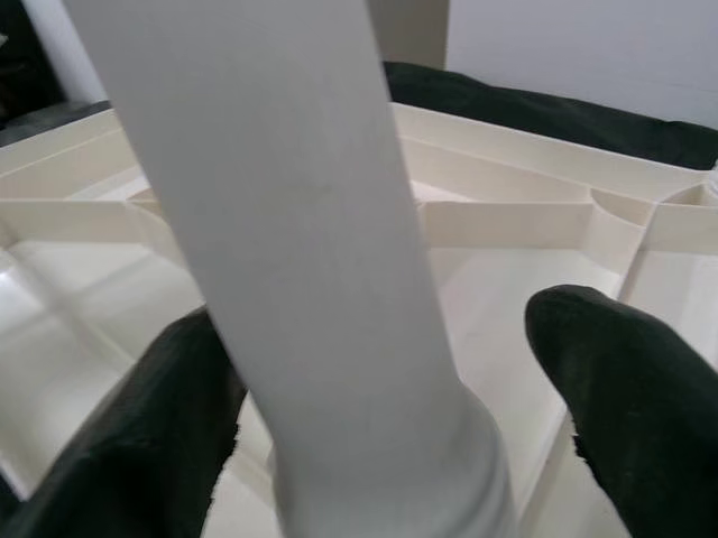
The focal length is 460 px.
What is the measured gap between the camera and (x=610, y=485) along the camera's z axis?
70mm

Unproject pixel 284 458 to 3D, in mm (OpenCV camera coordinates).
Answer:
(-13, 33, 77)

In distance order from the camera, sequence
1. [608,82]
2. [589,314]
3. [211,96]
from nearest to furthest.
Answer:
[211,96]
[589,314]
[608,82]

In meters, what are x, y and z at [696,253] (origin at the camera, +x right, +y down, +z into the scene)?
(0.165, -0.004, 0.220)

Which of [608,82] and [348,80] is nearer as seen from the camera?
[348,80]

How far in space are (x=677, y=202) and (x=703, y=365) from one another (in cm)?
19.3

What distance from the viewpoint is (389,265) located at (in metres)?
0.06

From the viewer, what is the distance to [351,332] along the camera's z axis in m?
0.06

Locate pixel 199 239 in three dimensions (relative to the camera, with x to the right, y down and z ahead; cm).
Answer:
(-2.2, -0.3, 6.2)

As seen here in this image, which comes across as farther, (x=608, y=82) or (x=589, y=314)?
(x=608, y=82)

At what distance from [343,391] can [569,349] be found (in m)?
0.04

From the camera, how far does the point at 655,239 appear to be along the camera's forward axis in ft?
0.72

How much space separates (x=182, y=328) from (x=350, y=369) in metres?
0.03

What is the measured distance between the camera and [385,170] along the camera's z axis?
61 millimetres

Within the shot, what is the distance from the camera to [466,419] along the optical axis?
0.08m

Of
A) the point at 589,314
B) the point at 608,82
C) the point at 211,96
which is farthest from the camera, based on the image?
the point at 608,82

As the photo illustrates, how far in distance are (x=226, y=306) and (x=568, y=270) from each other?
0.20 metres

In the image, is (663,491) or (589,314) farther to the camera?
(589,314)

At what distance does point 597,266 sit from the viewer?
229mm

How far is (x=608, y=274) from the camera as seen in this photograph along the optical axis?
0.733ft

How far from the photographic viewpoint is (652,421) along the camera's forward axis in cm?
6.2
